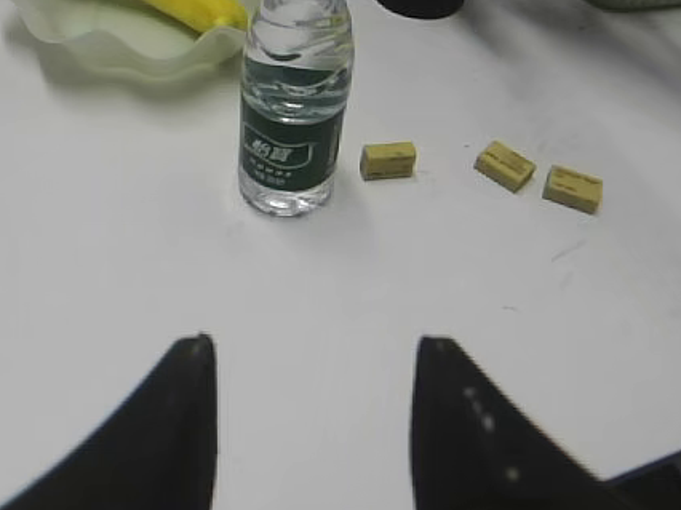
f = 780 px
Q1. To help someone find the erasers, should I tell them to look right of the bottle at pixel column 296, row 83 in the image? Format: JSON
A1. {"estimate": "yes"}

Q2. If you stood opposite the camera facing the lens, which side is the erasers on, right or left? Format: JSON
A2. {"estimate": "left"}

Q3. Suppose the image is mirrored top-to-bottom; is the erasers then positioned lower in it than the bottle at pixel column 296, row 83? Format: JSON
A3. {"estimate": "no"}

